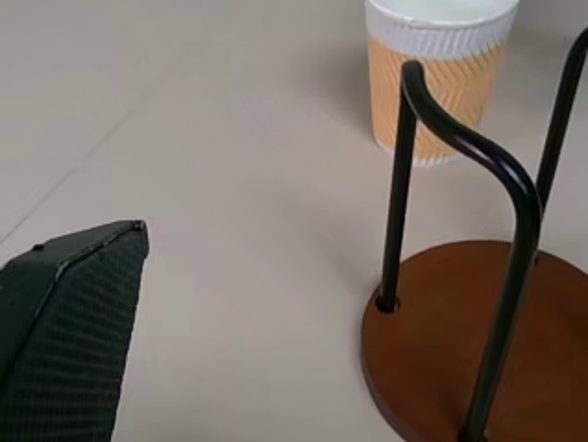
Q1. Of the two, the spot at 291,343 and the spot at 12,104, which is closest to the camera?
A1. Pretty sure it's the spot at 291,343.

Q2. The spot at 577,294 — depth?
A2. Roughly 287 millimetres.

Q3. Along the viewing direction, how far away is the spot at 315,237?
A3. About 326 millimetres.

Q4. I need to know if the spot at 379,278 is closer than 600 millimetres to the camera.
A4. yes

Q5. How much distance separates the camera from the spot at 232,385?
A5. The depth is 275 millimetres.

